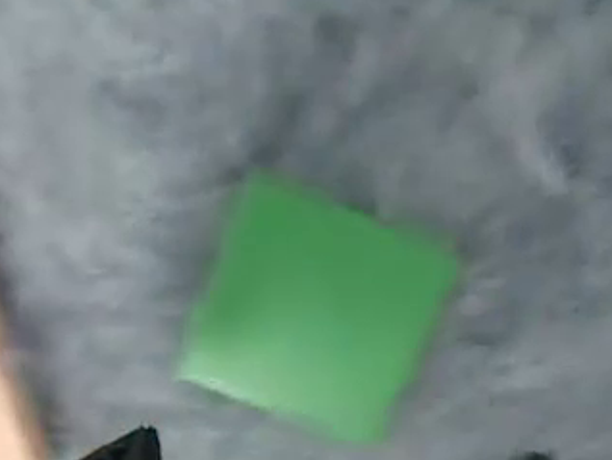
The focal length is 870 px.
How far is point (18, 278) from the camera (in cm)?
15.3
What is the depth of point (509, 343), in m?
0.148
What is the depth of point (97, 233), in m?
0.150
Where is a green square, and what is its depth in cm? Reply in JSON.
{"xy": [322, 301], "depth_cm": 13.9}
